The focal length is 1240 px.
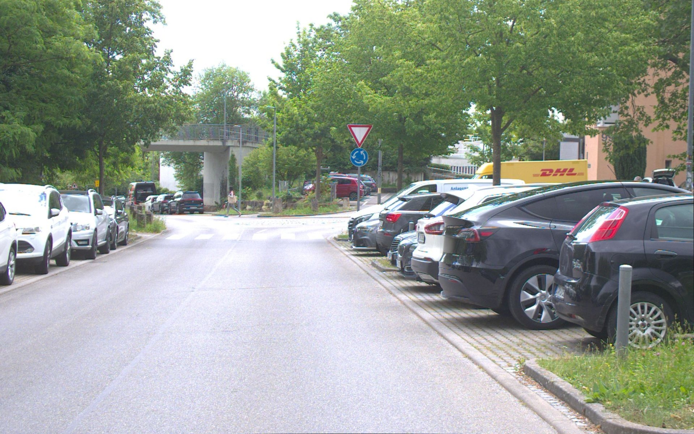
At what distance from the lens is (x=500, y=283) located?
13.5m

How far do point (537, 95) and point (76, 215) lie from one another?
9978mm

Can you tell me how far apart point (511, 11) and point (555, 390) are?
1468 centimetres

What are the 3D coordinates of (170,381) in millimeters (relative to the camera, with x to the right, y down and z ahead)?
(-1453, 1398, 10322)

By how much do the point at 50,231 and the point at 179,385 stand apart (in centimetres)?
1386

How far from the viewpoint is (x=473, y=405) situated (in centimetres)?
907

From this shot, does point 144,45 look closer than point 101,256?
No

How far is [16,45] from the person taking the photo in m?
36.9

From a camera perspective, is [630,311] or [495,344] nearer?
[630,311]

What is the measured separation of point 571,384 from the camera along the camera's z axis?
924 centimetres

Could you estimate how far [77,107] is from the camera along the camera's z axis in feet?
125

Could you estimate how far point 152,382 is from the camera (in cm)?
1031

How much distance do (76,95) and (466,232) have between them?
2633cm

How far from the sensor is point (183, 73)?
40564 millimetres

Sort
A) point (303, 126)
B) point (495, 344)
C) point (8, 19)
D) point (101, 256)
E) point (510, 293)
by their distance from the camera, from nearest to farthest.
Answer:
point (495, 344), point (510, 293), point (101, 256), point (8, 19), point (303, 126)

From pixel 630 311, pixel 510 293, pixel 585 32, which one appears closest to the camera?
pixel 630 311

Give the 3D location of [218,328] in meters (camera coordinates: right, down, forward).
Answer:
(-1.46, 1.34, 14.41)

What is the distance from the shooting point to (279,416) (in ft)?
28.2

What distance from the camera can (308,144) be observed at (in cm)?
7339

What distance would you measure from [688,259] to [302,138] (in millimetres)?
62581

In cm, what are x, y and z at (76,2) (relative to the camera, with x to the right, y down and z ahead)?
(-806, -627, 3725)

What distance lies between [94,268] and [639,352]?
17.8 m

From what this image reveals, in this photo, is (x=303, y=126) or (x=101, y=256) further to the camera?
(x=303, y=126)
